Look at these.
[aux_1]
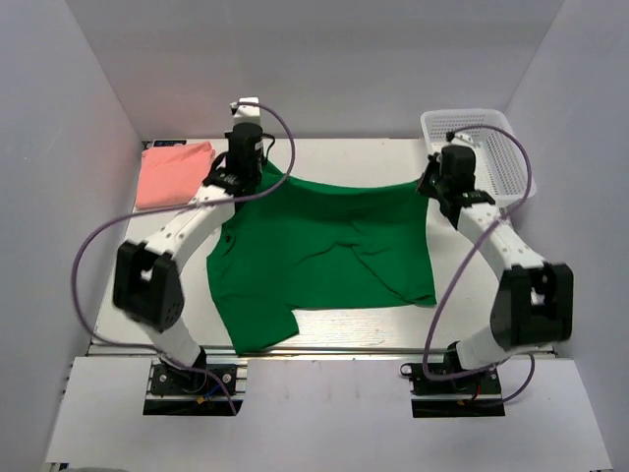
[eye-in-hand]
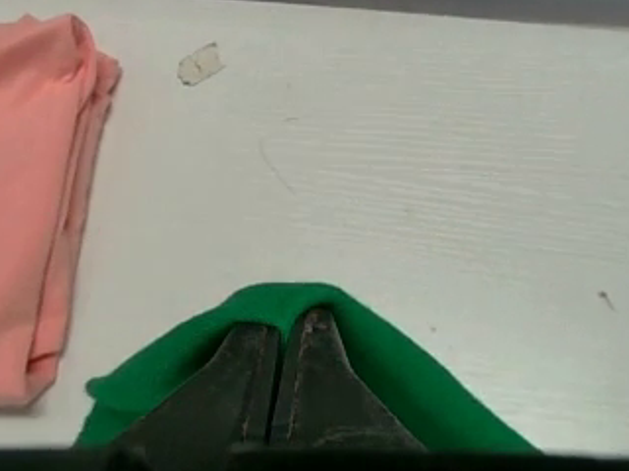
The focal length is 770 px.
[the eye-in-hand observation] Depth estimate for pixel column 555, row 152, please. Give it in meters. 0.425 m.
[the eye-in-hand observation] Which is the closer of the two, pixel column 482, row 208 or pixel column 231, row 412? Pixel column 231, row 412, I think.
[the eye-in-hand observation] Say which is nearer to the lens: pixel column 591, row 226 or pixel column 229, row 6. Pixel column 591, row 226.
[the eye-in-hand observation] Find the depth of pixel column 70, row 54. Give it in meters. That's 0.425 m.
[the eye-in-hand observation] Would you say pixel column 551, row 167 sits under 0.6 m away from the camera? Yes.
